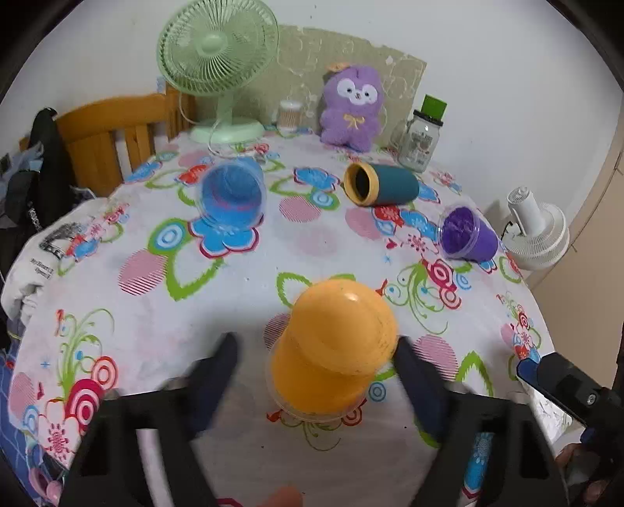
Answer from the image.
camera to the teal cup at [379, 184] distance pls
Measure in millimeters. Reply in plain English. The distance from the camera to the teal cup at [379, 184] is 292mm.
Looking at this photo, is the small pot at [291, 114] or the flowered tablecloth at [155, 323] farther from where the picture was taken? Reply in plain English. Of the two, the small pot at [291, 114] and the flowered tablecloth at [155, 323], the farther is the small pot.
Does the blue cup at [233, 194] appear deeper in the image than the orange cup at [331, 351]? Yes
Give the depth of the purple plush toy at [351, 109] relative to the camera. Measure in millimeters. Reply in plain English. The camera is separated from the purple plush toy at [351, 109] by 422mm.
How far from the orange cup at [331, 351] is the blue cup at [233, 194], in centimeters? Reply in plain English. Measured point to point, the blue cup at [233, 194] and the orange cup at [331, 351] are 24.8cm apart.
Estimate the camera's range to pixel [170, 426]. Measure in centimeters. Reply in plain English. Looking through the camera, pixel [170, 426] is about 5.2cm away.
